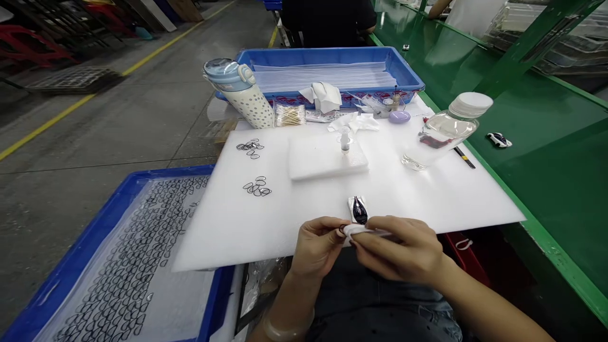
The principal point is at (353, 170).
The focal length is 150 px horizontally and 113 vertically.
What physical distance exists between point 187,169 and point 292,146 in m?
0.489

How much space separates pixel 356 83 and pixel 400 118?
29.7cm

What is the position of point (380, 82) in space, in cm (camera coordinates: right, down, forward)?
(10.0, -42.9, 55.1)

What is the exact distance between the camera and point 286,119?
40.2 cm

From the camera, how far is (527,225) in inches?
11.97

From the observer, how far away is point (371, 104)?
408mm

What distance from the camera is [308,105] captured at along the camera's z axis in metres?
0.445

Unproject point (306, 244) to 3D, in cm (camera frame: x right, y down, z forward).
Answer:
(-6.0, 12.5, 19.5)

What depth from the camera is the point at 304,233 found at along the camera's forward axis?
0.209 metres

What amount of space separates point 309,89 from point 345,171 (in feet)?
1.005

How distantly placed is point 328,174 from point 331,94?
11.03 inches

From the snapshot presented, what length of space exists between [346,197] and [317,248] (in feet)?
0.415

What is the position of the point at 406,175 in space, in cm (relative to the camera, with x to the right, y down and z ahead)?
(11.4, 1.5, 32.1)

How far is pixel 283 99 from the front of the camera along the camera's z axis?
1.313ft

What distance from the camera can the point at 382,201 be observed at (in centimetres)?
28.8

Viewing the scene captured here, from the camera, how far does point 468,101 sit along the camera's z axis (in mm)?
178

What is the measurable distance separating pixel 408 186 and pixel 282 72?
705 mm

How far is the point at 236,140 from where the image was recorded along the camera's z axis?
0.368m
